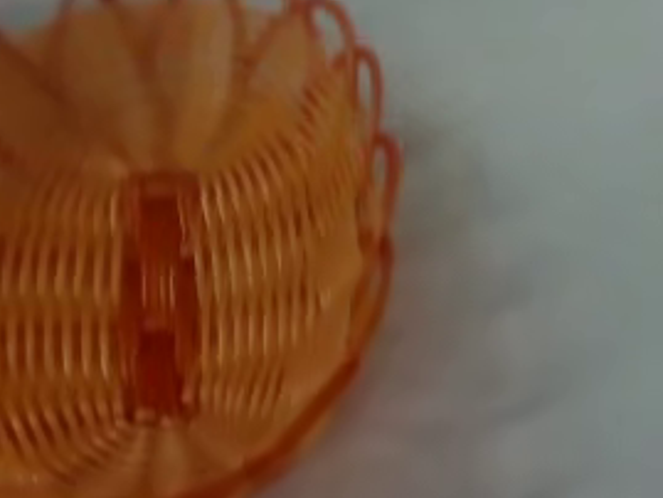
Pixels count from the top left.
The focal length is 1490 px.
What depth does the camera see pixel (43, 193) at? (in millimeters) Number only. 385
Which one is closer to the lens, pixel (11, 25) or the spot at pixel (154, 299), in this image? spot at pixel (154, 299)
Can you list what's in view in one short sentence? There is an orange woven basket with a looped rim on a plain pale grey surface.
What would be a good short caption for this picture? Blurry close-up of an orange woven basket
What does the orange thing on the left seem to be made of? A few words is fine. Woven strands, like wicker or plastic
